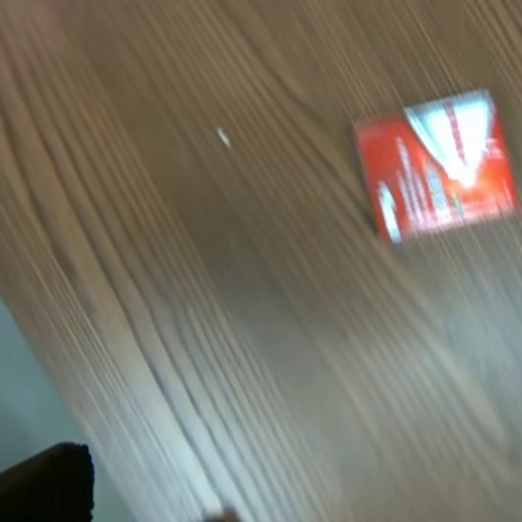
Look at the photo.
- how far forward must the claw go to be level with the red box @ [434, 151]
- 25.4 cm
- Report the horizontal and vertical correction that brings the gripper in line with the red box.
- right by 6.0 cm and up by 0.8 cm
